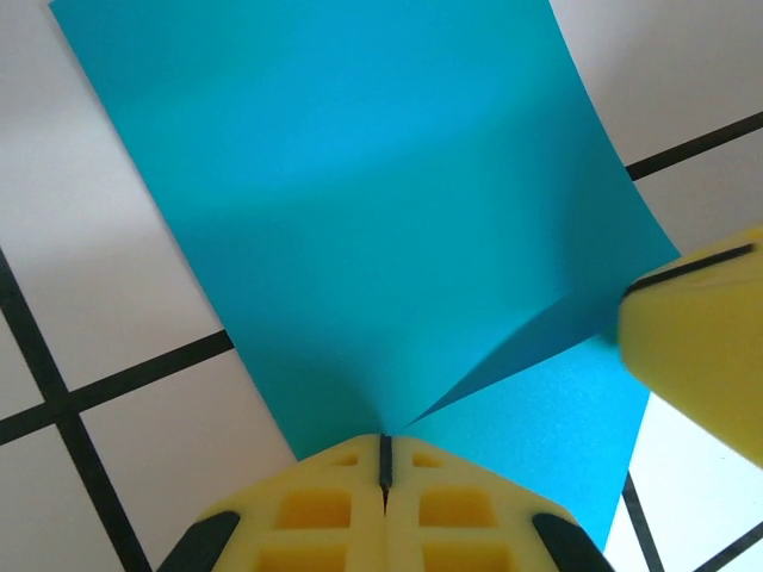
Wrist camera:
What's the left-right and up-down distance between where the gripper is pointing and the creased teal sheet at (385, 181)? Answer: 0mm to the left and 49mm up
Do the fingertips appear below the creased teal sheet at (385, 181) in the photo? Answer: yes
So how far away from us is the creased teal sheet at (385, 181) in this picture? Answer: 96mm
